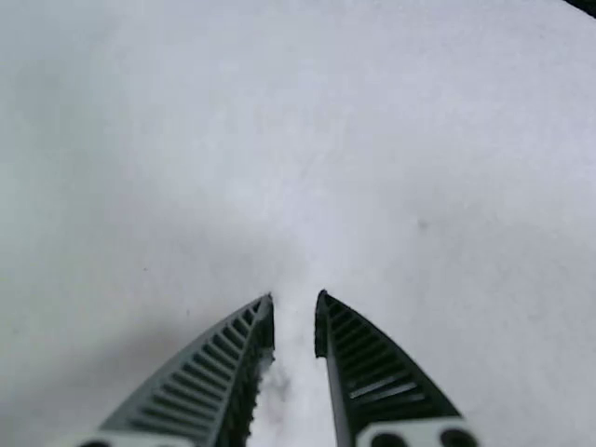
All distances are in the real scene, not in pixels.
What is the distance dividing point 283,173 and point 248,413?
0.334 feet

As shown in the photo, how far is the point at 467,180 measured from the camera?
191 millimetres

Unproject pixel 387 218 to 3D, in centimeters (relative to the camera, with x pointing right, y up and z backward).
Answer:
(3.9, 0.2, -17.8)

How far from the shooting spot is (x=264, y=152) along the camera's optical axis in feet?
0.589

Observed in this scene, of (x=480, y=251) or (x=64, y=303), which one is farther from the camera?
(x=480, y=251)

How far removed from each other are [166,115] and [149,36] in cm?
4.2

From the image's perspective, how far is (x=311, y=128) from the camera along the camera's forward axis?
0.187 meters

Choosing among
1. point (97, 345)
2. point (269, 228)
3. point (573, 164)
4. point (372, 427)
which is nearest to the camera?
point (372, 427)

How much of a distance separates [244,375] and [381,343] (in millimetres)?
33

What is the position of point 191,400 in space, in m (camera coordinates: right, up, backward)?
(-0.022, -0.036, -0.086)

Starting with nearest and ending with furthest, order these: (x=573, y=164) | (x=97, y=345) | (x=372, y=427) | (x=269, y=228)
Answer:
1. (x=372, y=427)
2. (x=97, y=345)
3. (x=269, y=228)
4. (x=573, y=164)

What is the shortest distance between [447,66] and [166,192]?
0.492 feet

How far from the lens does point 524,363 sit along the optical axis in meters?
0.167

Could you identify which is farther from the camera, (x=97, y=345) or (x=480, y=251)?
(x=480, y=251)

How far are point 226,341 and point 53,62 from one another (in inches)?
5.77

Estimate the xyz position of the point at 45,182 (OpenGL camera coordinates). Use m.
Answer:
(-0.095, 0.015, -0.159)

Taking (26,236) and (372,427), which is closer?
(372,427)

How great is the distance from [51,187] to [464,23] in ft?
0.695

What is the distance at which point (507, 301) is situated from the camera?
0.572 ft

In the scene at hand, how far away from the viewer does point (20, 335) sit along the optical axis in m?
0.140

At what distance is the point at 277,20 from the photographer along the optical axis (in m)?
0.204

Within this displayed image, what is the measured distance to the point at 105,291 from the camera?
15.0 cm

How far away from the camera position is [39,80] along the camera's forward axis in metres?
0.173
